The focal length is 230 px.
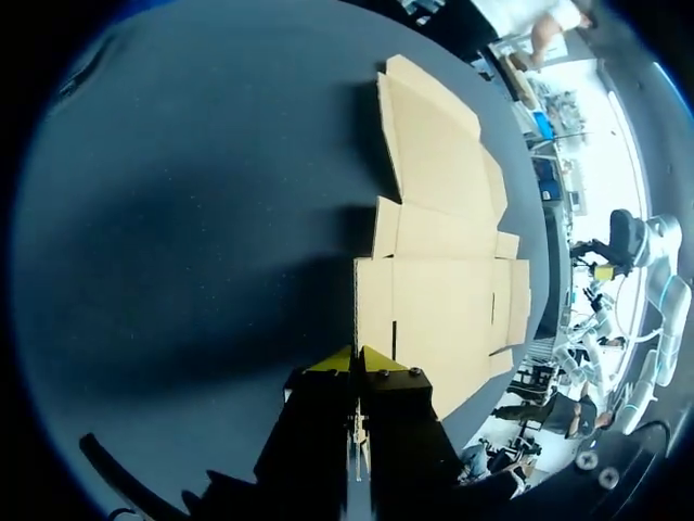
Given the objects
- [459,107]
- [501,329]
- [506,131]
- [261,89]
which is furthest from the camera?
[506,131]

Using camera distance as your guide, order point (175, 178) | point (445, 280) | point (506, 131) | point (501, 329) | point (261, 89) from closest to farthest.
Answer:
point (175, 178) < point (261, 89) < point (445, 280) < point (501, 329) < point (506, 131)

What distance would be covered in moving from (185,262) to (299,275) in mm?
66

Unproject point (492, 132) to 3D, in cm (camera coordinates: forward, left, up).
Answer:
(31.8, -25.5, 25.5)

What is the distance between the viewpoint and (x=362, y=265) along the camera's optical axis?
14.4 centimetres

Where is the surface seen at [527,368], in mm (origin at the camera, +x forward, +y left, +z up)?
(1554, -1604, -942)

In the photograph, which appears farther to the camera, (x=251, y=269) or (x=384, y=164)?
(x=384, y=164)

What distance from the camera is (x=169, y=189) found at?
0.09m

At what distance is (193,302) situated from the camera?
0.315ft

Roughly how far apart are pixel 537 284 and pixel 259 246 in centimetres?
62.5

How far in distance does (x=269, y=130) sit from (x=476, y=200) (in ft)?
0.75

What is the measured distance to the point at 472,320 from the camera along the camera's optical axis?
0.717ft

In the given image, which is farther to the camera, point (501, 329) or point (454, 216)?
point (501, 329)

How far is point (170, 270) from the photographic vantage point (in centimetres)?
8.9

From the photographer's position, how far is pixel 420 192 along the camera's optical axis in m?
0.18

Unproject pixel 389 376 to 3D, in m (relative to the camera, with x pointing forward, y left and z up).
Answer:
(0.081, -0.013, -0.042)

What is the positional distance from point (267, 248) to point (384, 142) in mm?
126

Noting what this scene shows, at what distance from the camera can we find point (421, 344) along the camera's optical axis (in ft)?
0.56

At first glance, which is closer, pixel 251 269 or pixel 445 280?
pixel 251 269

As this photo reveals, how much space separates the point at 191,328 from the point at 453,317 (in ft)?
0.68

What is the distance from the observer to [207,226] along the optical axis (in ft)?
0.33

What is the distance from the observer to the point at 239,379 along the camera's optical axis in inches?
4.23

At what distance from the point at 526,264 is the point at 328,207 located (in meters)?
0.31
